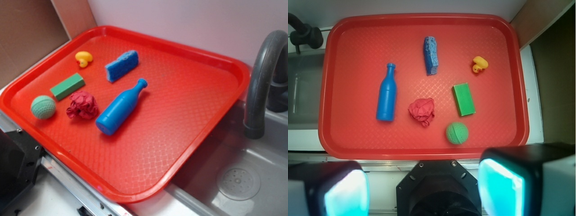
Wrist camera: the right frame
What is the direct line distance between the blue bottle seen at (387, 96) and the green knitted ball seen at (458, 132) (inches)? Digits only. 6
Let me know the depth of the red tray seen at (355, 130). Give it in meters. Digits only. 0.30
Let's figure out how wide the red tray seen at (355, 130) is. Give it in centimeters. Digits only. 42
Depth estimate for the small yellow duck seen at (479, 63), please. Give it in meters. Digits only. 0.31
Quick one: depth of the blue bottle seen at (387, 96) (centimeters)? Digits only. 28
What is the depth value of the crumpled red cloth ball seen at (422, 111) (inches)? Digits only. 11
